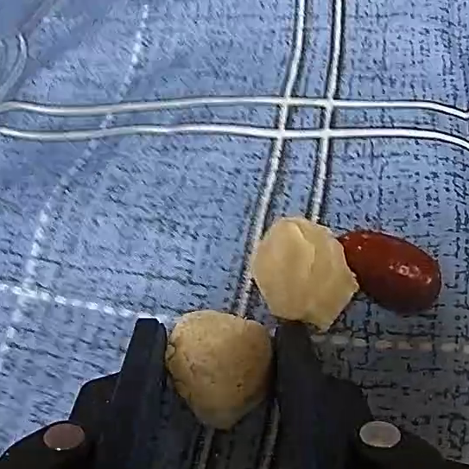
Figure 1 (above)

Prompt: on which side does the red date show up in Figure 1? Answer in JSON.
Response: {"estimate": "right"}

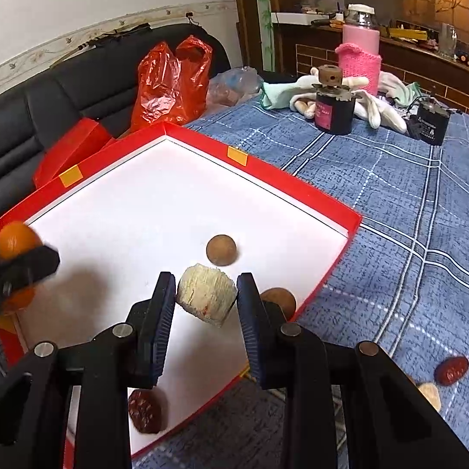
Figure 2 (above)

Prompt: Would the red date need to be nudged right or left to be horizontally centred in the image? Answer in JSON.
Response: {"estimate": "right"}

